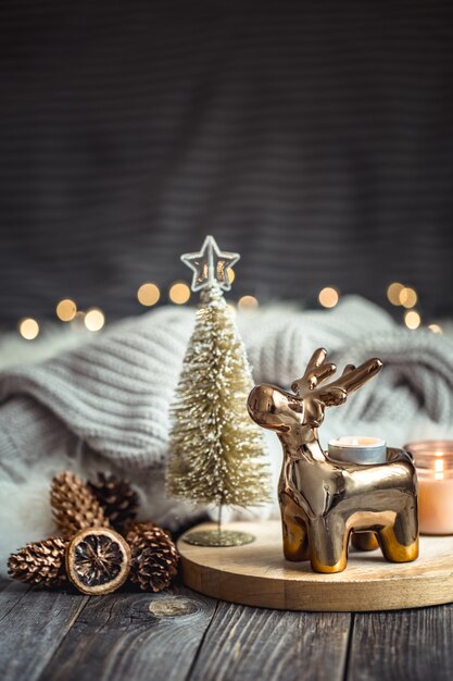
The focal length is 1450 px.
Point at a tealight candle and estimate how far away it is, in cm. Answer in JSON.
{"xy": [359, 449], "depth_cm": 97.6}
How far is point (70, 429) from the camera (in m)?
1.115
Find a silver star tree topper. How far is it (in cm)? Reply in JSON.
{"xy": [210, 265], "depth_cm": 104.6}
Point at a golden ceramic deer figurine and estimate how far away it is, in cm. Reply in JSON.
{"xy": [330, 481], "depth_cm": 94.6}
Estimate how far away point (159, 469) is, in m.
1.099
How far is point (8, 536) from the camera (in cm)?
105.5
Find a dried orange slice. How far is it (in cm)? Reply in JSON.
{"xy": [98, 560], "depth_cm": 99.0}
